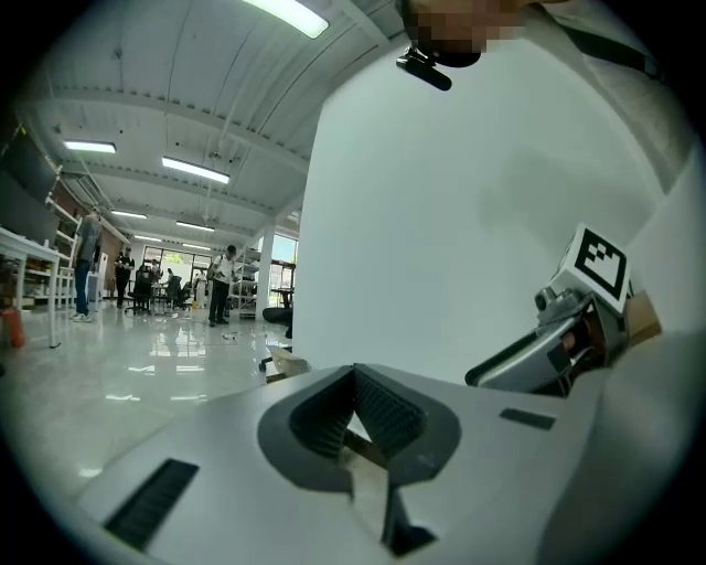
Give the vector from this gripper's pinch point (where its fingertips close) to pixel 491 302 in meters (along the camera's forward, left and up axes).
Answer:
(0.195, -0.300, 0.005)

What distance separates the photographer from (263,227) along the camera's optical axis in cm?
465.2

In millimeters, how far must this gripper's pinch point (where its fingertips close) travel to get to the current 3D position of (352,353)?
499

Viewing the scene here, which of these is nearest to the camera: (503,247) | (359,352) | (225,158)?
(503,247)

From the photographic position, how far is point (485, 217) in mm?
324

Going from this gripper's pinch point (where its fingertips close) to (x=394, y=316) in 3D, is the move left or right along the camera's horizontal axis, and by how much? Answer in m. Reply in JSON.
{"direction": "right", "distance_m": 0.115}

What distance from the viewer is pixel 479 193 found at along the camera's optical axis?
0.334 meters

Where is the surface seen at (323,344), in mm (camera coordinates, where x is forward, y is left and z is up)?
(669, 119, -269)

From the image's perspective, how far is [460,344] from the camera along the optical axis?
34.0 centimetres

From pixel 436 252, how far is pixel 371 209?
29.5cm

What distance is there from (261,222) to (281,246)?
127.2 centimetres

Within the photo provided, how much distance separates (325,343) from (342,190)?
2.231ft

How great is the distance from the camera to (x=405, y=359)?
1.419 feet

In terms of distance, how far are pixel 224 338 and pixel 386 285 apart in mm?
2565

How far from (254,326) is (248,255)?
2.236 metres

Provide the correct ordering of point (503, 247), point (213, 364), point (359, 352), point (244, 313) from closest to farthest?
point (503, 247), point (359, 352), point (213, 364), point (244, 313)

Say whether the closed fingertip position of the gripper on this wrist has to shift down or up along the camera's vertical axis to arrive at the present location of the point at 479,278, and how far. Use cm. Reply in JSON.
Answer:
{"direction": "up", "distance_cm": 5.9}

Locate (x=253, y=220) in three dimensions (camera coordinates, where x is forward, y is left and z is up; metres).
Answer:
(4.505, 3.029, 1.863)

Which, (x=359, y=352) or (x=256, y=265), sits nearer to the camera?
(x=359, y=352)

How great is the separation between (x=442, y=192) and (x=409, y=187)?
11.6 cm

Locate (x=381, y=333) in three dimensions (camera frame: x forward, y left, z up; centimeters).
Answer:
(49.5, -8.9, -16.3)

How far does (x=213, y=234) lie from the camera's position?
4378 millimetres

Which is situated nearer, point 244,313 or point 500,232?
point 500,232

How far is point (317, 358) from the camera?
2.265 feet

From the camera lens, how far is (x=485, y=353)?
0.977 ft

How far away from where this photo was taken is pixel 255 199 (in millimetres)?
3639

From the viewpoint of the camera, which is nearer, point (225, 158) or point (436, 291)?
point (436, 291)
